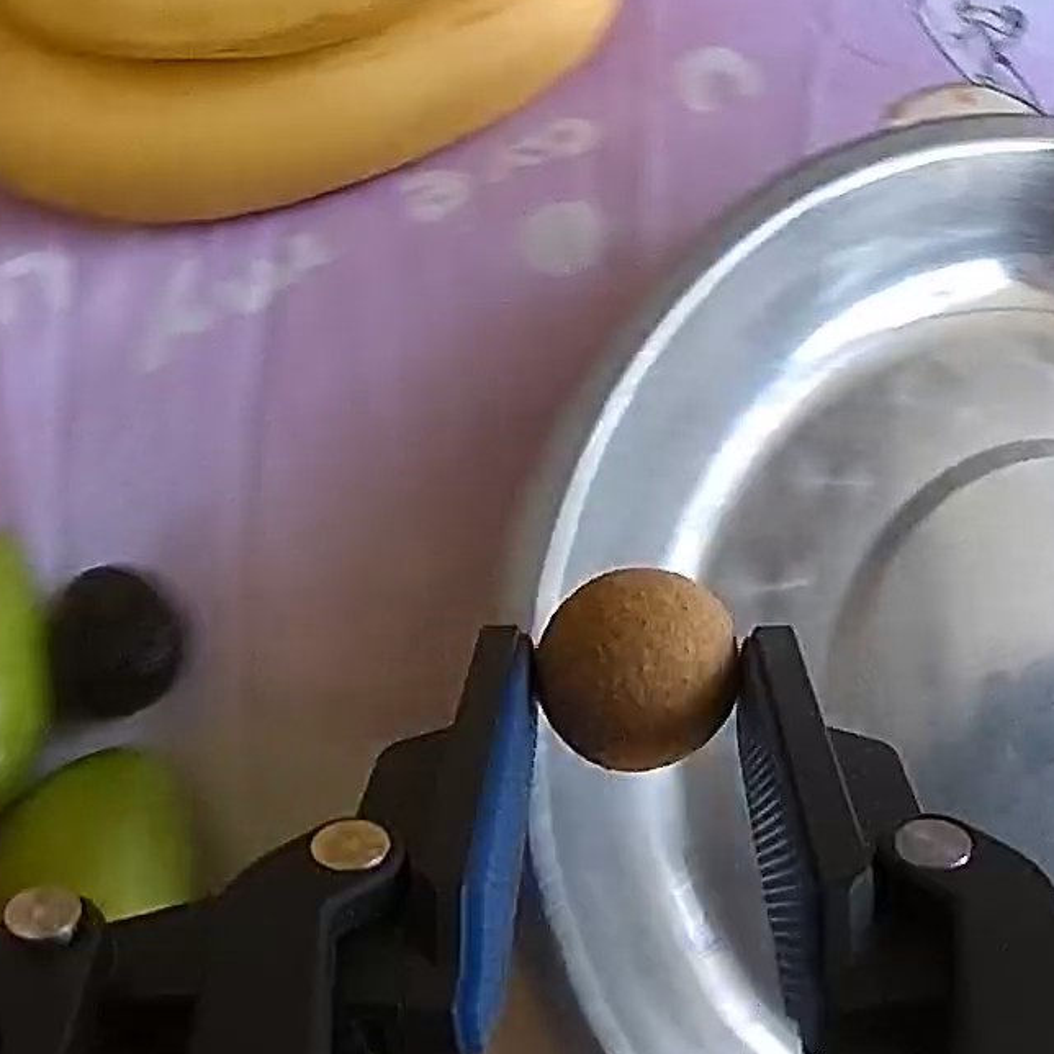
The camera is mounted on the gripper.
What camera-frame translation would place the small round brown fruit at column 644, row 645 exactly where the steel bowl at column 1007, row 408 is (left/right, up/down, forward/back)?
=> Right 0.080 meters; up 0.027 meters; forward 0.091 meters
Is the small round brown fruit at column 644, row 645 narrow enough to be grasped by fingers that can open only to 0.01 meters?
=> No
